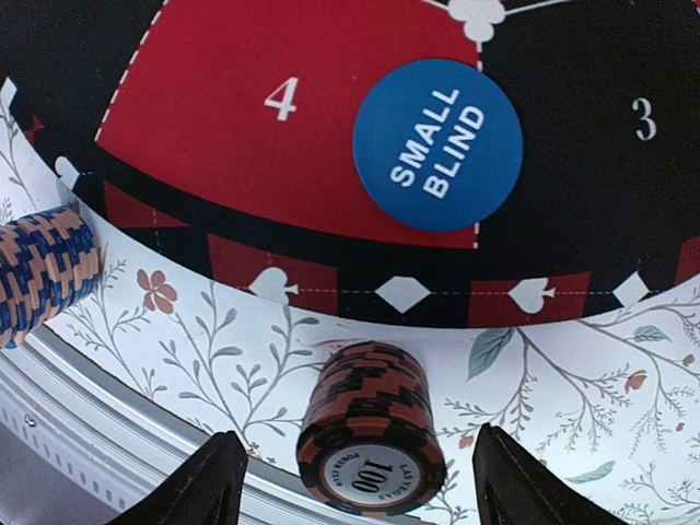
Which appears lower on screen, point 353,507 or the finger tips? In the image, point 353,507 appears lower than the finger tips.
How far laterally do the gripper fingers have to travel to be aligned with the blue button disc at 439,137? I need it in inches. About 0.9 in right.
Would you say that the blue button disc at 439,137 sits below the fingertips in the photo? No.
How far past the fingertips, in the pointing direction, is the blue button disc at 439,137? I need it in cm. The blue button disc at 439,137 is 3.8 cm ahead.
